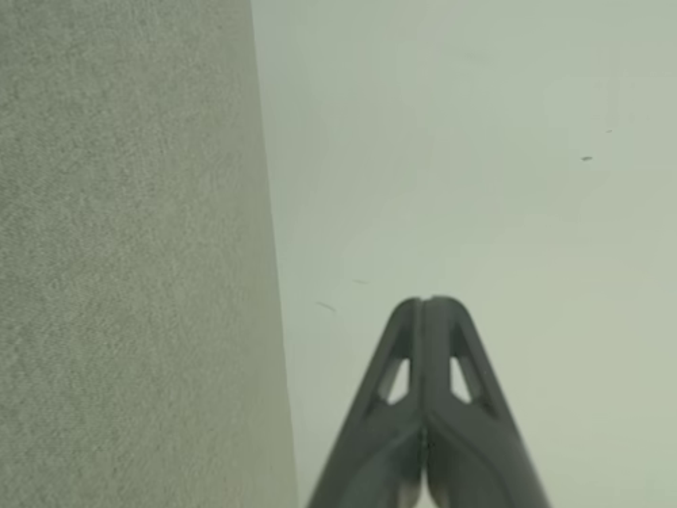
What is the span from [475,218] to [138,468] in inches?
16.53

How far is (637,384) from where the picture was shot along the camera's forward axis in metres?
0.652

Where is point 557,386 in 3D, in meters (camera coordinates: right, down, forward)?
(0.228, 0.140, 0.676)

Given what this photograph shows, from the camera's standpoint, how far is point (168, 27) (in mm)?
234

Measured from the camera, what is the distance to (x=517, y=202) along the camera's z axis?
0.583m

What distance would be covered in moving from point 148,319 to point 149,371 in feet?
0.065

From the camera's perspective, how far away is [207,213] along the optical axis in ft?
0.929

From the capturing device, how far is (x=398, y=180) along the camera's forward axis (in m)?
0.596

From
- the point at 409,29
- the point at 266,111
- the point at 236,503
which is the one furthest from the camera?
the point at 266,111

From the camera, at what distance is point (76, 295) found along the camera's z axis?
19.8cm

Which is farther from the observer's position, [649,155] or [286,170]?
[286,170]

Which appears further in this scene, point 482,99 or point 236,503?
point 482,99

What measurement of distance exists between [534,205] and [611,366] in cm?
19.9

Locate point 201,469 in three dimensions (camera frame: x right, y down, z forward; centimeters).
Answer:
(-6.1, 9.6, 30.2)

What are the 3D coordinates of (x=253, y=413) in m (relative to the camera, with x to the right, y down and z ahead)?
(-0.048, 0.090, 0.381)

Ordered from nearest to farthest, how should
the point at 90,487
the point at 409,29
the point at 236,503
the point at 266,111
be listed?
the point at 90,487 < the point at 236,503 < the point at 409,29 < the point at 266,111

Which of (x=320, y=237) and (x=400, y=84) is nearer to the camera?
(x=400, y=84)

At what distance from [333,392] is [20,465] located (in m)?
0.573

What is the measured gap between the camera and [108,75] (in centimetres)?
20.1

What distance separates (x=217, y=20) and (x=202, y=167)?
59 millimetres

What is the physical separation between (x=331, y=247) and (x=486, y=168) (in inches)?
6.73

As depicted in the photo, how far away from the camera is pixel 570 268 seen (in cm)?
60.4

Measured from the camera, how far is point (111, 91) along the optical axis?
203mm
